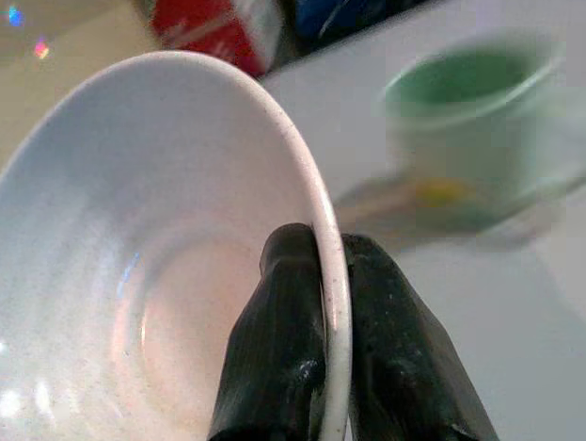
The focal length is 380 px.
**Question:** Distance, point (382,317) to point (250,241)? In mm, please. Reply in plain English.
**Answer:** The distance of point (382,317) from point (250,241) is about 78 mm.

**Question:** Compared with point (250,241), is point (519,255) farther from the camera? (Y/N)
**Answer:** Y

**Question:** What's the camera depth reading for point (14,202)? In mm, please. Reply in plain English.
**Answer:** From where the picture was taken, point (14,202) is about 143 mm away.

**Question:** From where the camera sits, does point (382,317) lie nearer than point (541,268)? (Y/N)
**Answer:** Y

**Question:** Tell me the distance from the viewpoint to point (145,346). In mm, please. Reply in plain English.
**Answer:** The depth of point (145,346) is 150 mm.

